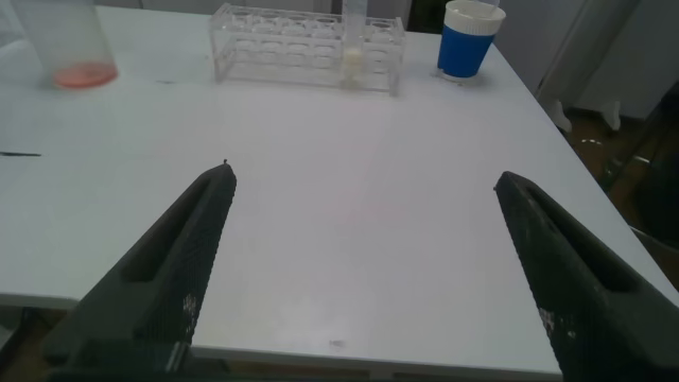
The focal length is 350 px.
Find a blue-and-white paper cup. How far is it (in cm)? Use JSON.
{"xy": [472, 24], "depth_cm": 43.3}
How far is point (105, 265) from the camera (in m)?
0.249
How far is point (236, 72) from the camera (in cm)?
45.8
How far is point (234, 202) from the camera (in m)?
0.300
